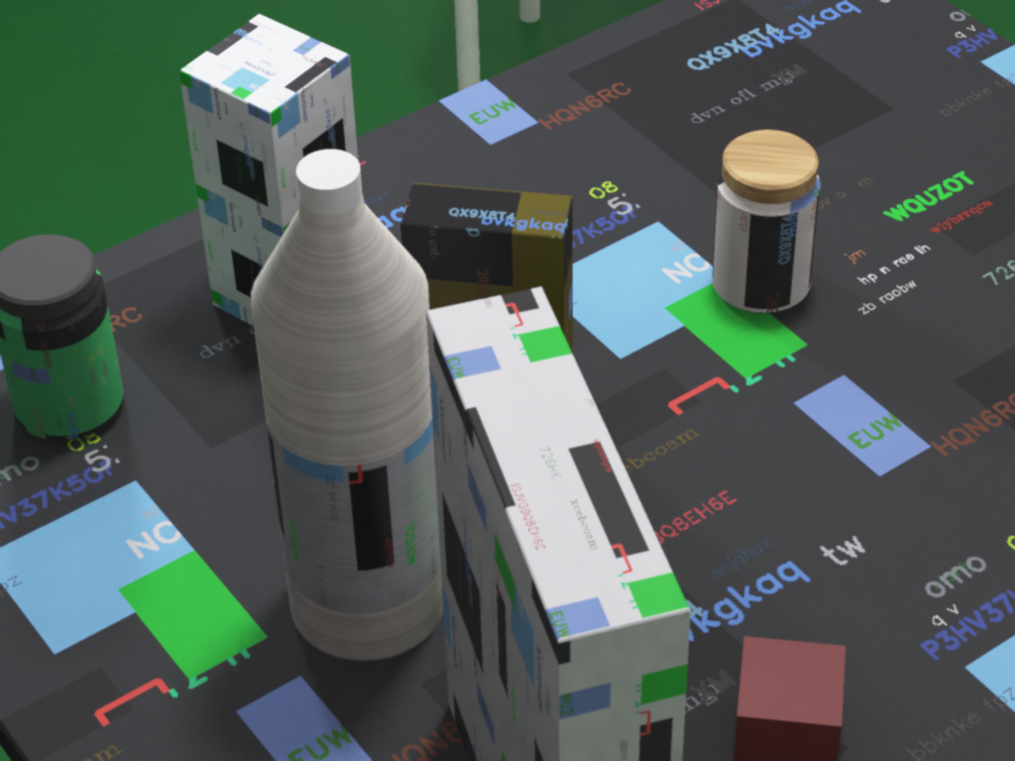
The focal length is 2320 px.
- straight-line distance the block at <789, 701> to the jar at <57, 339> (m): 0.47
- the jar at <57, 339> distance from viewpoint (m): 1.34
- proximity winner point <246, 446> vs the block at <789, 701>: block at <789, 701>
